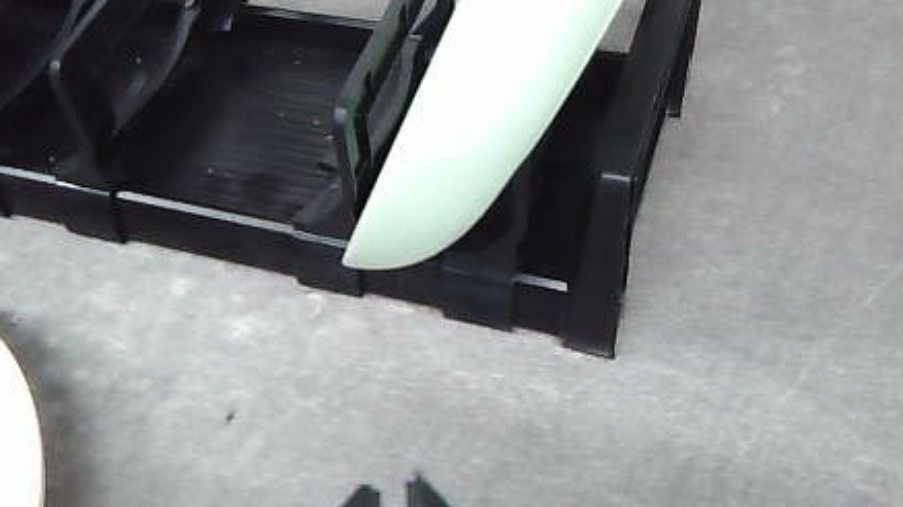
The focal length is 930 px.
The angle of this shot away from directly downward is 38 degrees.
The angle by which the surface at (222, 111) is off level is 1 degree.
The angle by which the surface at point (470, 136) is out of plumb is 4 degrees.
